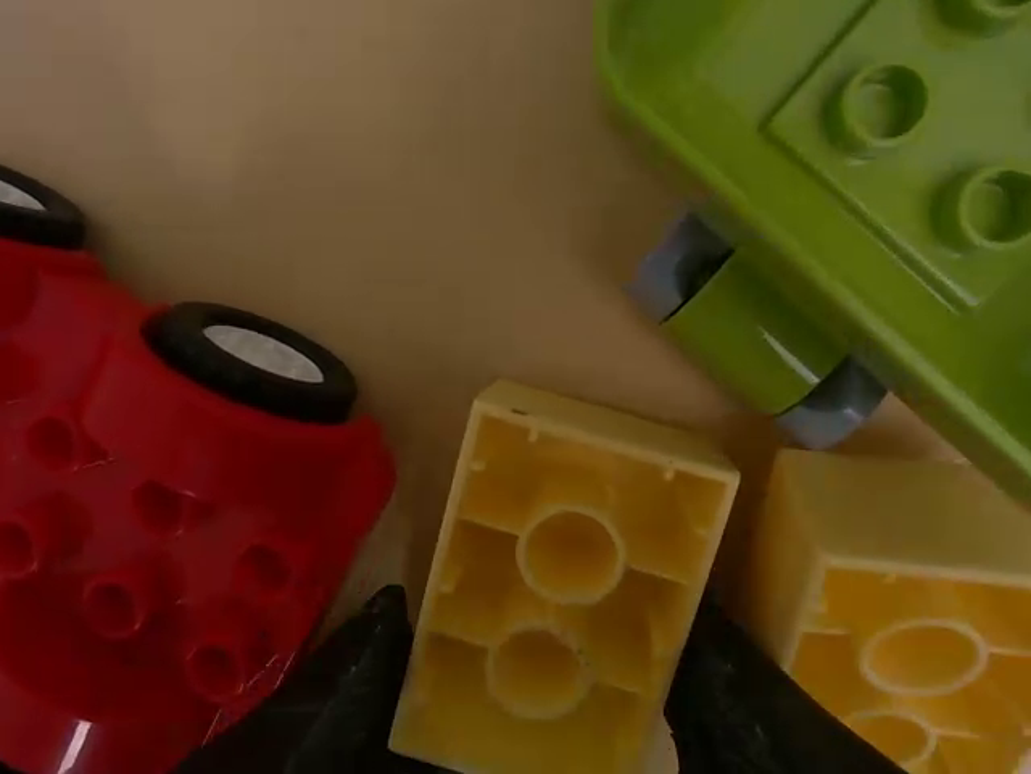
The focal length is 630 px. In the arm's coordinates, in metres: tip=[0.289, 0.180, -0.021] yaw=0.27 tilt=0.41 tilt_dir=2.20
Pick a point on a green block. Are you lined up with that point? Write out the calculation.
Green block: pixel (840, 178)
Going straight down, the gripper lands at: (532, 621)
Error right in the image: about 0.036 m
Error up in the image: about 0.060 m
Image right, in the arm's axes = (cos(yaw), sin(yaw)) = (cos(0.27), sin(0.27)) = (0.964, 0.267)
Image up, in the arm's axes = (-sin(yaw), cos(yaw)) = (-0.267, 0.964)
Move = error right * image right + error up * image up = 0.036 * (0.964, 0.267) + 0.060 * (-0.267, 0.964) = (0.019, 0.067) m
New position = tip + move = (0.289, 0.180) + (0.019, 0.067) = (0.308, 0.247) m
Length of the move = sqrt(0.019^2 + 0.067^2) = 0.070 m
Lined up (within 0.02 m)? 0.070 >= 0.02, so no
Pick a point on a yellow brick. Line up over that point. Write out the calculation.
Yellow brick: pixel (574, 552)
Going straight down, the gripper lands at: (532, 621)
Error right in the image: about 0.008 m
Error up in the image: about 0.017 m
Image right, in the arm's axes = (cos(yaw), sin(yaw)) = (cos(0.27), sin(0.27)) = (0.964, 0.267)
Image up, in the arm's axes = (-sin(yaw), cos(yaw)) = (-0.267, 0.964)
Move = error right * image right + error up * image up = 0.008 * (0.964, 0.267) + 0.017 * (-0.267, 0.964) = (0.003, 0.019) m
New position = tip + move = (0.289, 0.180) + (0.003, 0.019) = (0.292, 0.199) m
Length of the move = sqrt(0.003^2 + 0.019^2) = 0.019 m
Lined up before moving (within 0.02 m)? 0.019 < 0.02, so yes
